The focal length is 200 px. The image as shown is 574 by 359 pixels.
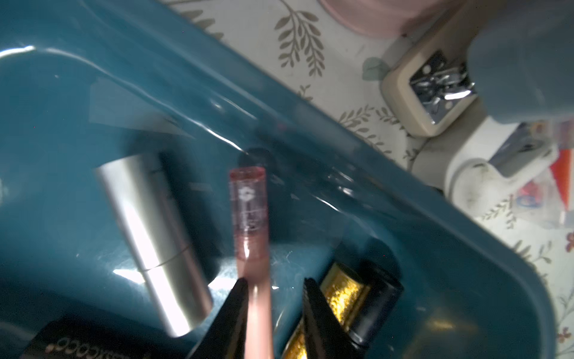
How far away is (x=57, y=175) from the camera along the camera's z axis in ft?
0.295

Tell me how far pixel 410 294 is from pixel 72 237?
0.172 meters

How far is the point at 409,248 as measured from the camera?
4.04 inches

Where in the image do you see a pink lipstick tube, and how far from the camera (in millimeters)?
(248, 211), 87 millimeters

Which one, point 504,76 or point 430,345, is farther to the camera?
point 430,345

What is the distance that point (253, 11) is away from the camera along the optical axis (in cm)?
9.3

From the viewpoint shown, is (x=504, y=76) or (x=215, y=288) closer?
(x=504, y=76)

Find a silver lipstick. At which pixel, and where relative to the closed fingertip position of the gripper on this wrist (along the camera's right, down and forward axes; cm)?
(152, 224), offset (-5.3, -3.2, -1.2)

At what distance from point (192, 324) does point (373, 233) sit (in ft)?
0.334

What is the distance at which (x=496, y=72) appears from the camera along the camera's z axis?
0.211ft

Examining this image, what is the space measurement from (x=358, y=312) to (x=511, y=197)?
125 millimetres

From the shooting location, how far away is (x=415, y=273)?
10.5 cm

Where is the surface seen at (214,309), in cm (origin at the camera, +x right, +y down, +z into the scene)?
(-3.6, 6.9, 11.2)

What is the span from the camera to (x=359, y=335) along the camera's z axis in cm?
10.5

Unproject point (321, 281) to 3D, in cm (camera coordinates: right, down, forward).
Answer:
(2.5, 5.7, 11.7)

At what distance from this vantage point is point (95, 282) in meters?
0.101

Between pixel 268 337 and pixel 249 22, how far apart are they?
13.6 centimetres

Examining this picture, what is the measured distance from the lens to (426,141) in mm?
115

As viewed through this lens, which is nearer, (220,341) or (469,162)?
(220,341)
